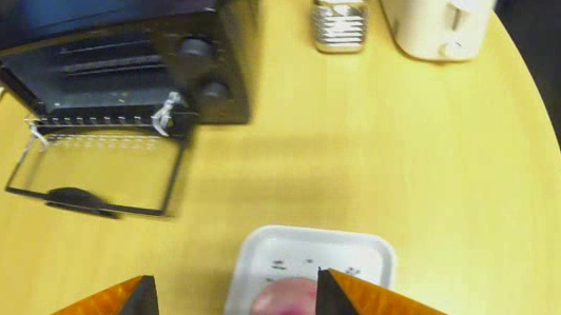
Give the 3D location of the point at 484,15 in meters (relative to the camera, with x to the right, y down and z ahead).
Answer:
(0.296, -0.214, 0.370)

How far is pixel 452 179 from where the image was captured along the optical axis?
1.234 ft

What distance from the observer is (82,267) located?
334mm

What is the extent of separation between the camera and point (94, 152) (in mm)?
426

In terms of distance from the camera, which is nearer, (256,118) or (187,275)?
(187,275)

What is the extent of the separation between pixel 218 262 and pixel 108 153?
0.233 m

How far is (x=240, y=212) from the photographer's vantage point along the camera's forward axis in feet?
1.236

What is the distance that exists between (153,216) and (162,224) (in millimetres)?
18

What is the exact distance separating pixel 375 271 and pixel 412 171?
5.64 inches

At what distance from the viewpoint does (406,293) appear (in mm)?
310

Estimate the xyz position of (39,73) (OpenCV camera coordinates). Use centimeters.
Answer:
(-34.7, -13.5, 38.7)

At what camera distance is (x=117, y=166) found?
0.412 meters

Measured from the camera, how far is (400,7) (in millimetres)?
423

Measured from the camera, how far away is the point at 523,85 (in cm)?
44.5

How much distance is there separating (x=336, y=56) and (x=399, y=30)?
4.35 inches

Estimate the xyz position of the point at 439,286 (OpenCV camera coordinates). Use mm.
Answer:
(173, 159, 309)

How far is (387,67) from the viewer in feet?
1.572

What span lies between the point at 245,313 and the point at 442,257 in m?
0.217

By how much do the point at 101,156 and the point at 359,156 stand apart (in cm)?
34.0
